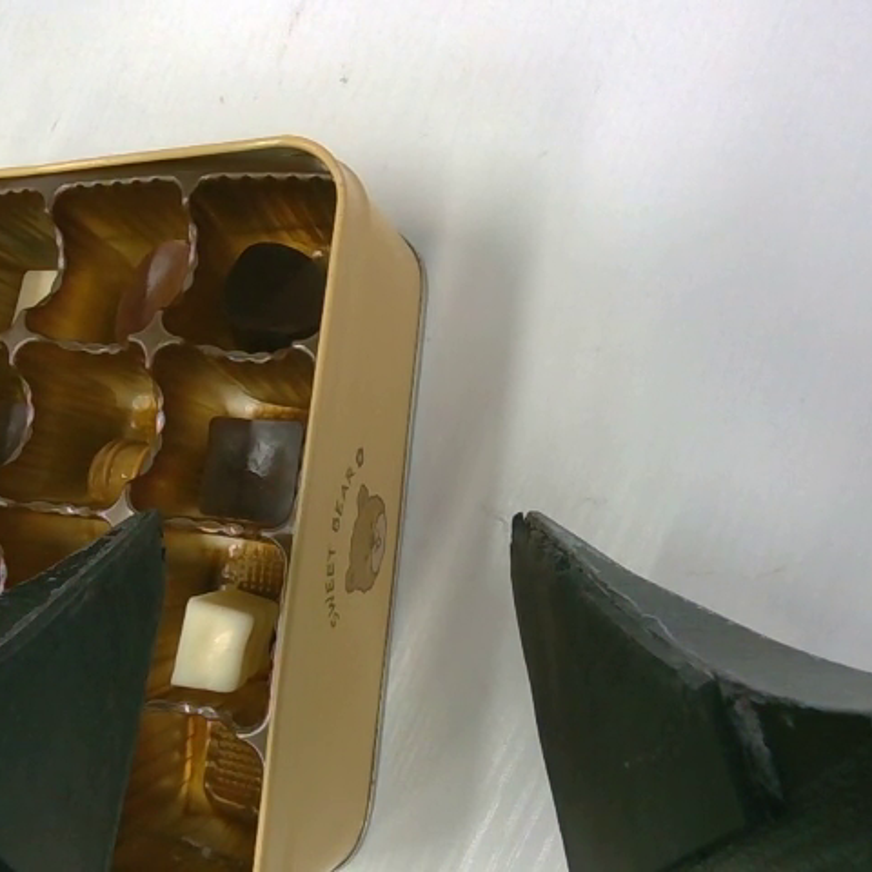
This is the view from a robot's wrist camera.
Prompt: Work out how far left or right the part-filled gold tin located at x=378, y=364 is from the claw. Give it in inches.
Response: right: 0.4 in

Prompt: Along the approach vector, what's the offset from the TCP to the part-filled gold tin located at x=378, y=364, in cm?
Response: 6.0 cm

